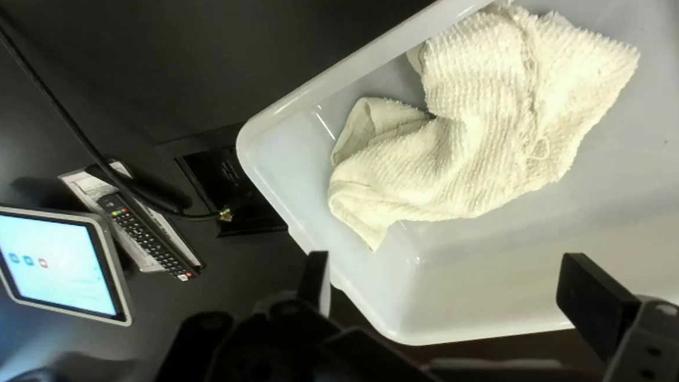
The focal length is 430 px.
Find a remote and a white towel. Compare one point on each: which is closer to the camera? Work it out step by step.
Remote: at (147, 236), depth ≈ 57.6 cm
White towel: at (479, 122), depth ≈ 28.6 cm
Compare the depths: 28.6 < 57.6
Closer: white towel
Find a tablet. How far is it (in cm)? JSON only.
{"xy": [53, 263], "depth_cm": 64.9}
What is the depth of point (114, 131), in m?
0.504
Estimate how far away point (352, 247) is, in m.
0.411
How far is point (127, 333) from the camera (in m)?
0.848
